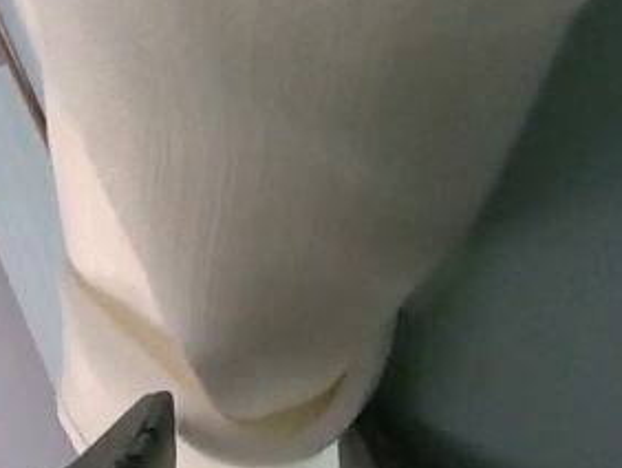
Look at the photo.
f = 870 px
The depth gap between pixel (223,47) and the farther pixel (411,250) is 0.02 m.
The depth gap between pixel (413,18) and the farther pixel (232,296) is 0.04 m.
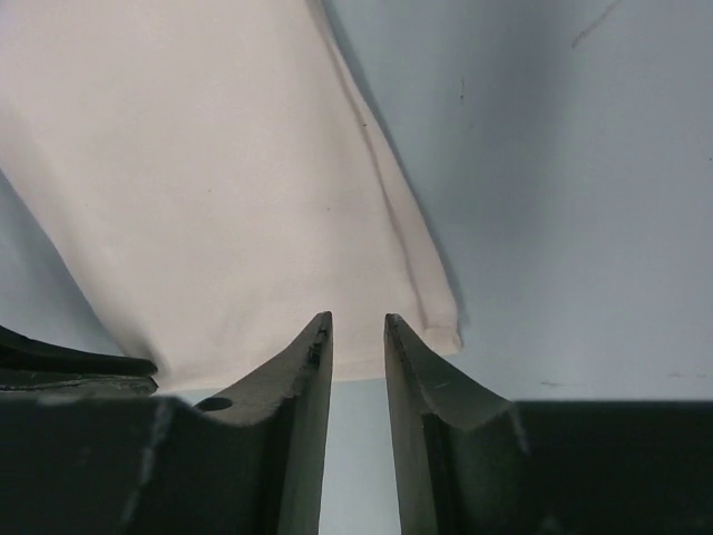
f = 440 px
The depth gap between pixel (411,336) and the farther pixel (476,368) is 0.08 m.
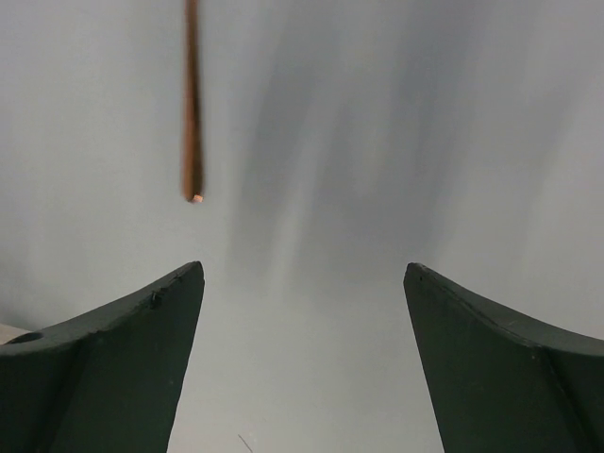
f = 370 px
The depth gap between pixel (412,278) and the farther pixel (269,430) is 0.08 m.
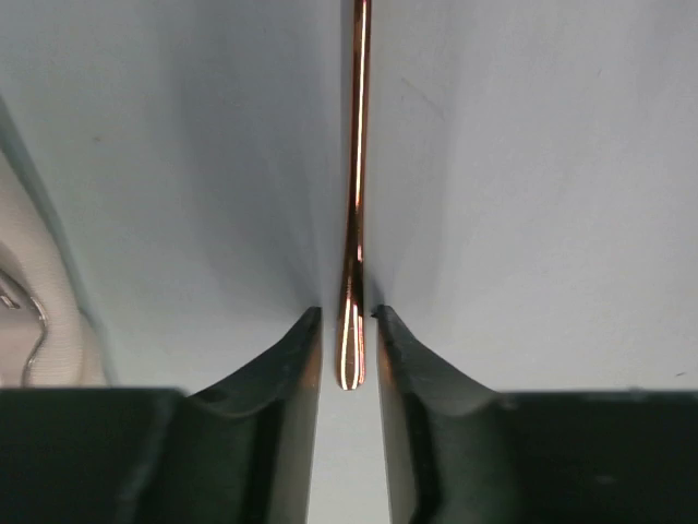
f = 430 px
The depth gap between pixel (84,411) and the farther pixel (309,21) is 0.07 m.
